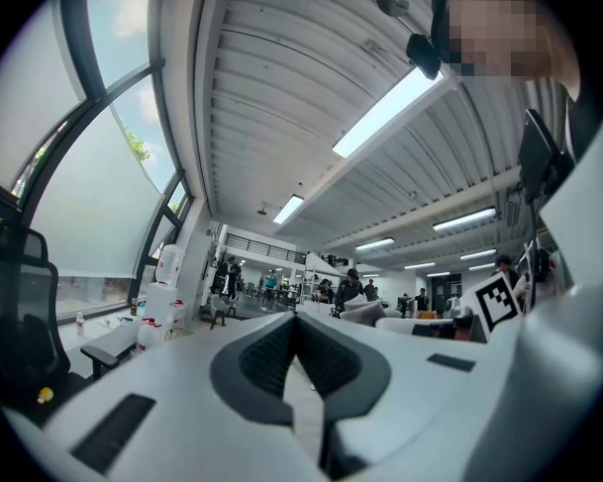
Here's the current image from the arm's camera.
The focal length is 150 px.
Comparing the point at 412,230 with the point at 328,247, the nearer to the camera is the point at 412,230.
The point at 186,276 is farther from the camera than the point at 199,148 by 0.71 m.
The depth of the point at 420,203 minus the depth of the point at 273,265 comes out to -2.94 m.
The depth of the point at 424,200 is 2.24 m.
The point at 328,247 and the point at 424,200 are 2.91 m apart.
